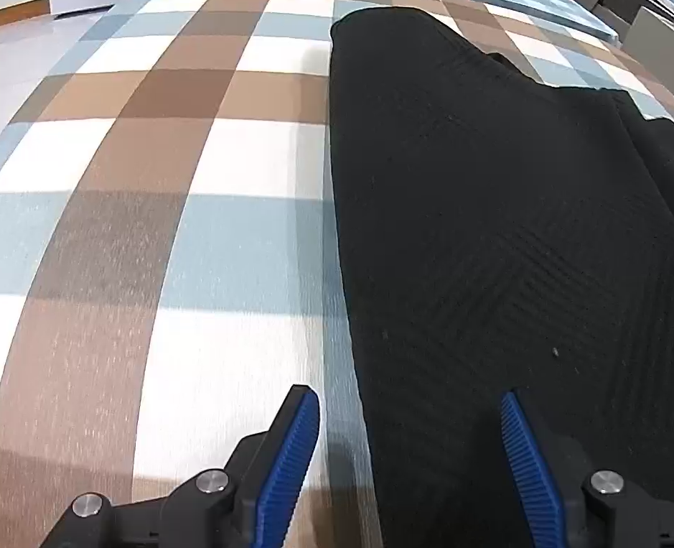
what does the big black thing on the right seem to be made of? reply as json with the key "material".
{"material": "fabric"}
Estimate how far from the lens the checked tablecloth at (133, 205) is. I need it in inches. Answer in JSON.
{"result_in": 8.5}
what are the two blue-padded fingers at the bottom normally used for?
gripping and picking things up
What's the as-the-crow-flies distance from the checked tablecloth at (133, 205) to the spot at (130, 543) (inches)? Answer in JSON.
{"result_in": 7.3}
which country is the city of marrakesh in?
marrakesh is in morocco.
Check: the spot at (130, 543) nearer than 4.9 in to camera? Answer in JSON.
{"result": true}
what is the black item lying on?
a checked tablecloth
